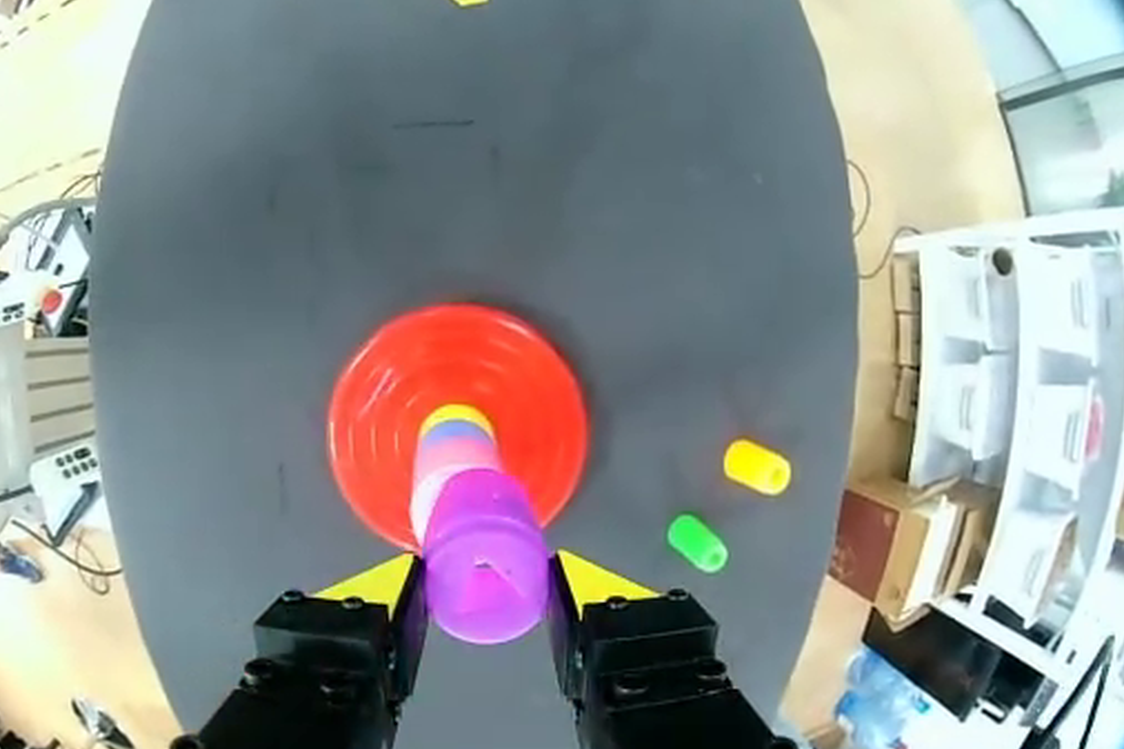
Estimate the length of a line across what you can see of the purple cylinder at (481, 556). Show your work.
Actual span ≈ 3.0 cm
Endpoints: (425, 556), (547, 556)
Span in pixels = 547 - 425 = 122 px
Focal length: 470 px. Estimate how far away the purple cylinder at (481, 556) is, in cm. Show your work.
Depth = focal length × actual span / span in pixels = 470 × 3.0 / 122 = 11.6 cm
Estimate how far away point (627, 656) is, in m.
0.08
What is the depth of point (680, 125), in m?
0.30
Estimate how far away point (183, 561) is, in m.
0.32
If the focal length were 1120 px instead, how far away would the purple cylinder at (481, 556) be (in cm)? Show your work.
Depth = focal length × actual span / span in pixels = 1120 × 3.0 / 122 = 27.5 cm
